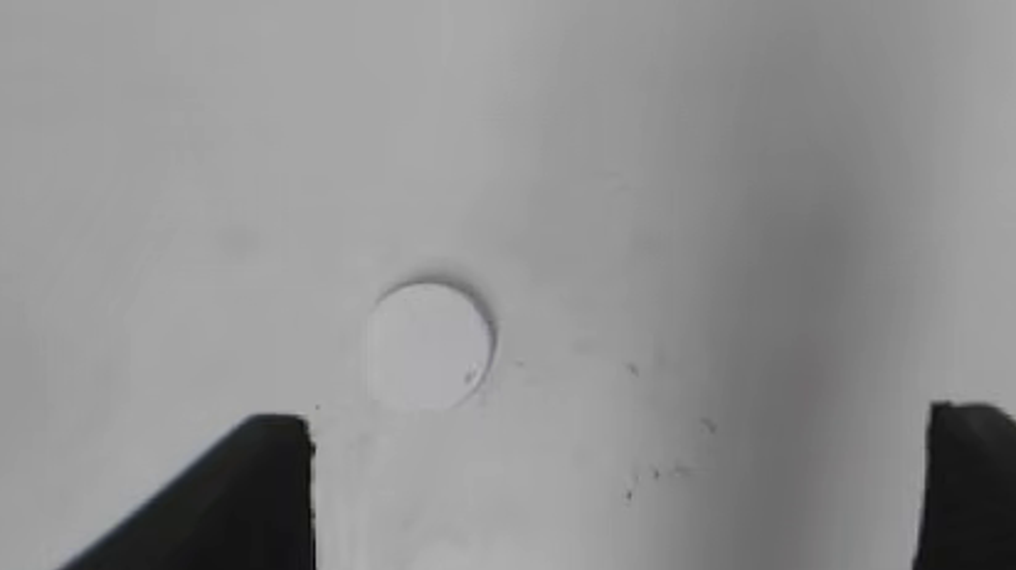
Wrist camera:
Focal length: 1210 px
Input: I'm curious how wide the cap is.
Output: approx. 0.040 m
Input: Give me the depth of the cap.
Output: approx. 0.366 m
